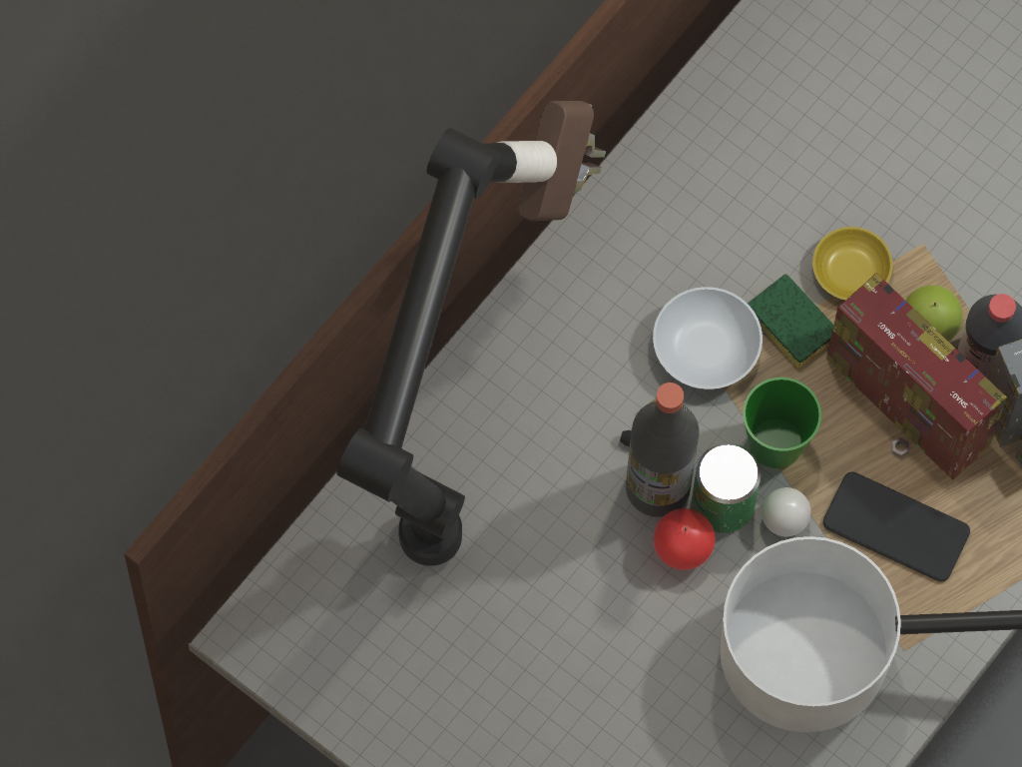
Q1. Compute the depth of the cup at pixel x=780, y=420 in camera coordinates. (Unit: metres) A rough figure will do.
A1. Somewhere near 5.0 metres.

Q2. What's the camera depth reading for the spot at pixel x=594, y=580 (metres)? A rough figure will do.
A2. 5.0 metres from the camera.

Q3. If I'm looking through this camera, how far away is the spot at pixel x=954, y=319 (metres)? A rough figure will do.
A3. I'd estimate 5.0 metres.

Q4. Please determine how far apart the spot at pixel x=988, y=671 and the can at pixel x=727, y=486 are. (Unit: metres) A rough figure will do.
A4. That's roughly 1.0 metres.

Q5. The bottle at pixel x=662, y=453 — depth (metres)? A rough figure will do.
A5. Somewhere near 4.8 metres.

Q6. Say the depth of the can at pixel x=727, y=486. (Unit: metres) A rough figure will do.
A6. I'd estimate 4.9 metres.

